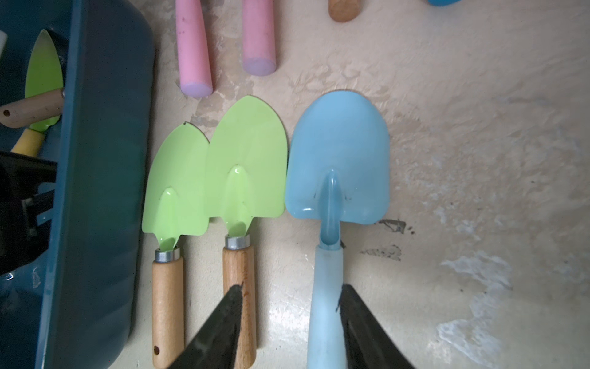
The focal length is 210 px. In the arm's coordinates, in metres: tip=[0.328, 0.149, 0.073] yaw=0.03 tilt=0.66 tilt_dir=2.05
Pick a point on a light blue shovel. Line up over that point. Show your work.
Light blue shovel: at (336, 190)
Going straight down, the gripper lands at: (311, 276)
Gap right in the image ≈ 0.017 m
Gap up in the image ≈ 0.051 m
Image right, in the arm's axes = (cos(yaw), sin(yaw)) = (cos(0.03), sin(0.03)) = (1.000, 0.030)
Image up, in the arm's axes = (-sin(yaw), cos(yaw)) = (-0.030, 1.000)
Move = gap right × image right + gap up × image up = 0.017 × (1.000, 0.030) + 0.051 × (-0.030, 1.000) = (0.015, 0.052) m
Goal = tip + move = (0.328, 0.149) + (0.015, 0.052) = (0.343, 0.201) m
Length of the move = √(0.015² + 0.052²) = 0.054 m
Lined up before the move (within 0.02 m)? 0.054 ≥ 0.02, so no
